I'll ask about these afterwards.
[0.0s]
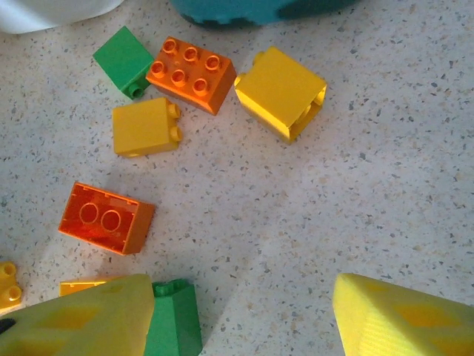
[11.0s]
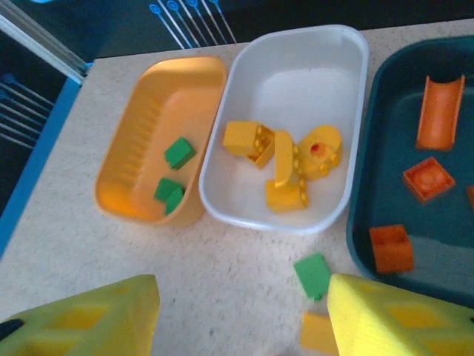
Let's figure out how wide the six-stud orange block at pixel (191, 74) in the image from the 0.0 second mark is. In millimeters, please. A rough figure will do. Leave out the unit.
34
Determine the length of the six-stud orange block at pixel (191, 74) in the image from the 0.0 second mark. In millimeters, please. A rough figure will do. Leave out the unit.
51
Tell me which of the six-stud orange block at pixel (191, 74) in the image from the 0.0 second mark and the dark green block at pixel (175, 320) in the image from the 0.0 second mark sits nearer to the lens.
dark green block
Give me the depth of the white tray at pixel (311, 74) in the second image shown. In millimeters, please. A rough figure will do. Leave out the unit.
389
